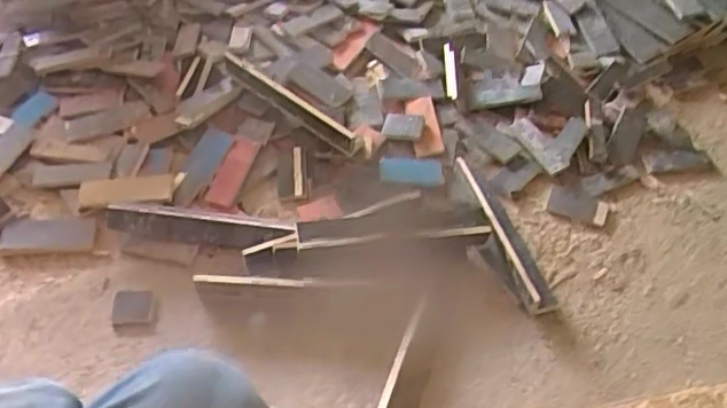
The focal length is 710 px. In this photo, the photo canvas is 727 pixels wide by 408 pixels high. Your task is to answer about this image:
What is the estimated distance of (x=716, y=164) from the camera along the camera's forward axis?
4.944 ft

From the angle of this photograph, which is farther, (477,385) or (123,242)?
(123,242)

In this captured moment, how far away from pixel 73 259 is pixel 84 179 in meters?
0.20

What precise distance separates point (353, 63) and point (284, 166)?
36.0 centimetres

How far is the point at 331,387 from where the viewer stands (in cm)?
122.3

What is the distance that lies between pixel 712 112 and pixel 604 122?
0.903 feet

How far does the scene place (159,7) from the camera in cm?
181.7

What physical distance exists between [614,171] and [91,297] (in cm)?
108.6

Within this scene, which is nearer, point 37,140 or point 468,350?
point 468,350

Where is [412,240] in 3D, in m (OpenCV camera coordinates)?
(0.094, 0.069, 1.368)

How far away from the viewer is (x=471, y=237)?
4.493 ft

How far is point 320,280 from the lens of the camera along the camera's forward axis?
1.32m

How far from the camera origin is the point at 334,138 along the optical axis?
1527mm

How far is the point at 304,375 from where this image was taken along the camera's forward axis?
1.24 meters

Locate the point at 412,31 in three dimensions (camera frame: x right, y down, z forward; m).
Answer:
(0.117, -0.416, 1.716)

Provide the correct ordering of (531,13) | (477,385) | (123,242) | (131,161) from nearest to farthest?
(477,385)
(123,242)
(131,161)
(531,13)

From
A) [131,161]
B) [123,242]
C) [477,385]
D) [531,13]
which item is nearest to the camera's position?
[477,385]

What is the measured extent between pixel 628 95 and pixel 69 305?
4.110 feet

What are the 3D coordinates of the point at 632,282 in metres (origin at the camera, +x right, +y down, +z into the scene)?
(0.506, 0.148, 1.339)

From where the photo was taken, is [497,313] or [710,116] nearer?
[497,313]

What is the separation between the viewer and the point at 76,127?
1.62m

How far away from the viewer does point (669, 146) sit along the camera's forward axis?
1.54m

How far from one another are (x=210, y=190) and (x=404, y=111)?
46.2cm
